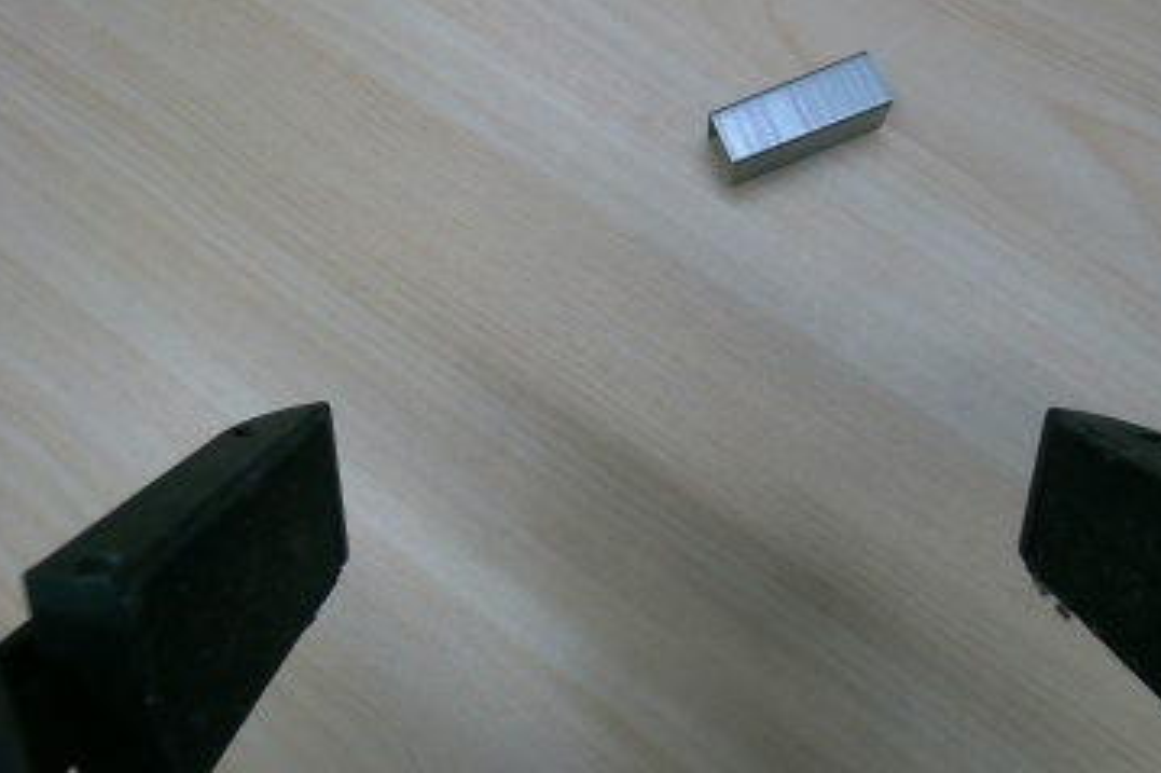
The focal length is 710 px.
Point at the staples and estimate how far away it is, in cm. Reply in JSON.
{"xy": [800, 118], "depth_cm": 13.8}
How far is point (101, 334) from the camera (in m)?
0.16
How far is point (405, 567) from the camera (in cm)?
14.0
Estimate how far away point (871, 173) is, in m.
0.15
